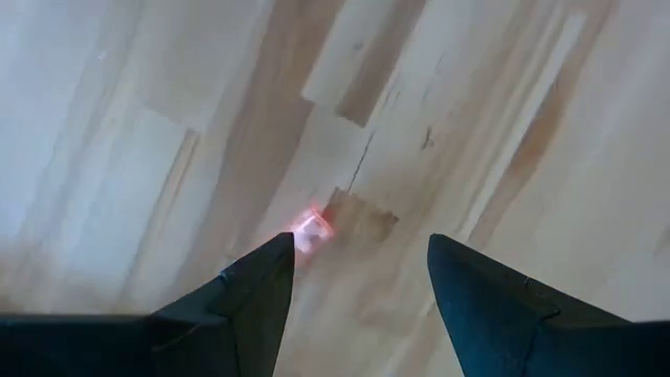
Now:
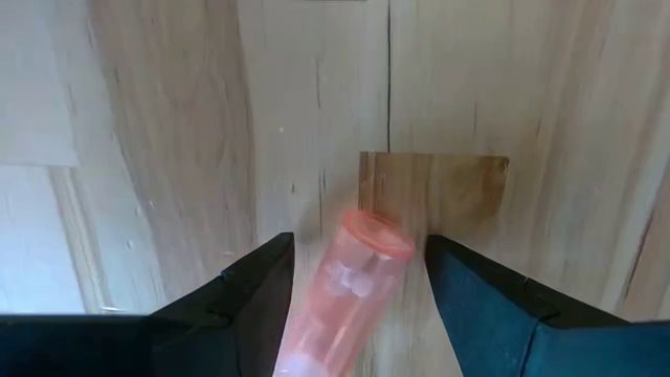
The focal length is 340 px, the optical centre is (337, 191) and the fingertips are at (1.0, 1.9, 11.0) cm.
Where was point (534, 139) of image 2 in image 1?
[412, 214]
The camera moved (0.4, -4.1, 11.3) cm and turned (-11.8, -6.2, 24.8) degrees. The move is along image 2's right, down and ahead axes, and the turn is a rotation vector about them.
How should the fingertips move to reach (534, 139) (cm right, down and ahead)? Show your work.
Same point in image 1: (412, 214)
Lens distortion: small
Without the rotation = (412, 214) rotated by (11.8, 6.2, -24.8) degrees = (440, 102)
Parallax in x = 440 - 534 = -94 px
Pixels from centre = 440 - 337 = 103 px
Depth = (focal length * move right - pixels from centre * move ahead) / parallax = (340 * 0.4 - 103 * 11.3) / (-94) = (136 - 1163.9) / (-94) = -1027.9 / (-94) = 10.9 cm
Right of the camera = (x - centre x) * depth / focal length = (534 - 337) * 10.9 / 340 = 6.3 cm
Down from the camera = (y - centre y) * depth / focal length = (139 - 191) * 10.9 / 340 = -1.7 cm
Offset = (right, down, depth) - fingertips = (6.3, -1.7, 10.9) - (1.0, 1.9, 11.0) = (5.3, -3.6, -0.1) cm
Would closing now pinch that exact spot? no
